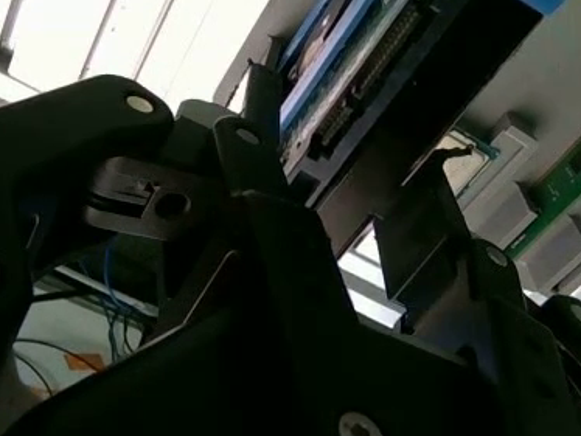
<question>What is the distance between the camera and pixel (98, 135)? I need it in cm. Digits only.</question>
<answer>9.3</answer>
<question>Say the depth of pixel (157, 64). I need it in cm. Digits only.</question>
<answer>28.5</answer>
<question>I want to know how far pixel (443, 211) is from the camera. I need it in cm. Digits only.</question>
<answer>12.6</answer>
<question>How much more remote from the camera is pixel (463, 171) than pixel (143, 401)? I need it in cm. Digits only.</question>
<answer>21.6</answer>
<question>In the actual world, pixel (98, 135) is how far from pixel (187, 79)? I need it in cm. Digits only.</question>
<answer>20.3</answer>
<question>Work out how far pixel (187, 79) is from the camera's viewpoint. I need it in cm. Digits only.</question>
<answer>28.8</answer>
